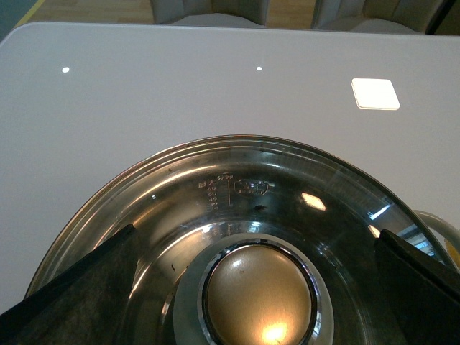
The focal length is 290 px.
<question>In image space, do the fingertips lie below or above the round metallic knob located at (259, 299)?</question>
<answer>above</answer>
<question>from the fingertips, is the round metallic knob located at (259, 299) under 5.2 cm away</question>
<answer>yes</answer>
